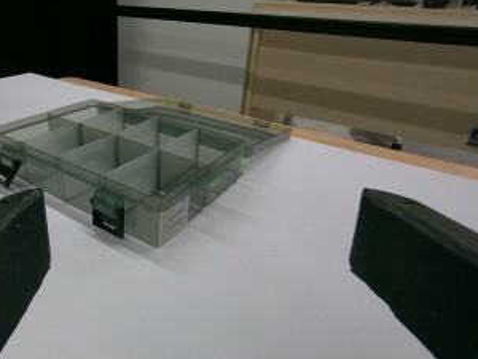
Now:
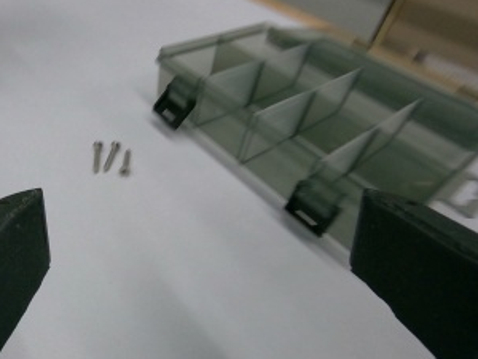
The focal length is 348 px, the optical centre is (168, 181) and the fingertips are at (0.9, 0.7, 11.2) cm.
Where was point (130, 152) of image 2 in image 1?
out of view
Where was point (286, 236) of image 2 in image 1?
[96, 245]
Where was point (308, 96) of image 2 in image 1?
[112, 140]
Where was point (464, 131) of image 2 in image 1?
[230, 142]
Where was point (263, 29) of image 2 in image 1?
[91, 105]
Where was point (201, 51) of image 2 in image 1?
[33, 126]
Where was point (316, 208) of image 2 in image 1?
[109, 214]
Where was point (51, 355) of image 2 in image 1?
out of view
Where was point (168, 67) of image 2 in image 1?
out of view
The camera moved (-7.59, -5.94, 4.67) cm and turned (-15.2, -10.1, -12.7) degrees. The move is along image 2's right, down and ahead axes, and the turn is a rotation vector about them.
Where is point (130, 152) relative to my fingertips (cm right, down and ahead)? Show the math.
In image 1: out of view, so can't triangulate
Depth: about 23.5 cm
Right of the camera = (x - centre x) * depth / focal length = (130 - 168) * 23.5 / 348 = -2.6 cm
Down from the camera = (y - centre y) * depth / focal length = (152 - 181) * 23.5 / 348 = -2.0 cm
Offset = (right, down, depth) - fingertips = (-2.6, -2.0, 23.5) - (0.9, 0.7, 11.2) = (-3.5, -2.7, 12.3) cm
Between the fingers? no
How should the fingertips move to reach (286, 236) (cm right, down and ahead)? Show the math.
In image 1: (96, 245)
Lens distortion: small
Corrected for the turn = (96, 245) rotated by (15.2, 10.1, 12.7) degrees = (157, 142)
Parallax in x = 157 - 286 = -129 px
Pixels from centre = 157 - 168 = -11 px
Depth = (focal length * move right - pixels from centre * move ahead) / parallax = (348 * (-7.59) - (-11) * 4.67) / (-129) = (-2641.32 - (-51.37)) / (-129) = -2589.95 / (-129) = 20.1 cm
Right of the camera = (x - centre x) * depth / focal length = (286 - 168) * 20.1 / 348 = 6.8 cm
Down from the camera = (y - centre y) * depth / focal length = (236 - 181) * 20.1 / 348 = 3.2 cm
Offset = (right, down, depth) - fingertips = (6.8, 3.2, 20.1) - (0.9, 0.7, 11.2) = (5.9, 2.5, 8.9) cm
Between the fingers? no
